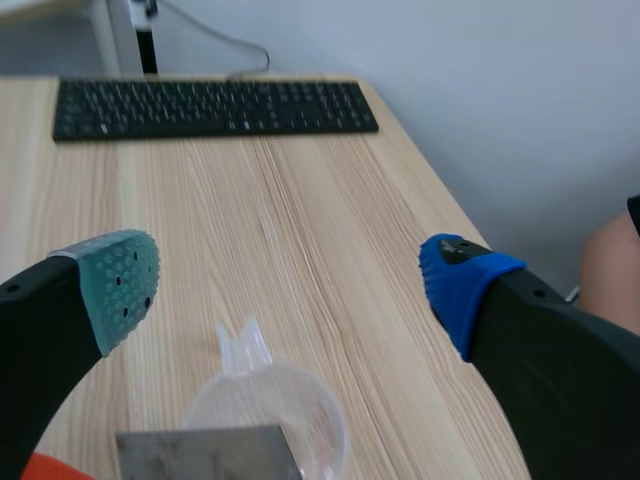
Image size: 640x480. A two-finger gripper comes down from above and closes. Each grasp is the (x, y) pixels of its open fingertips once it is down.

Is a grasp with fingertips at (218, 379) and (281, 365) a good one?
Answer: Yes

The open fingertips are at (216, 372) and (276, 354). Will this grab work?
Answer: Yes

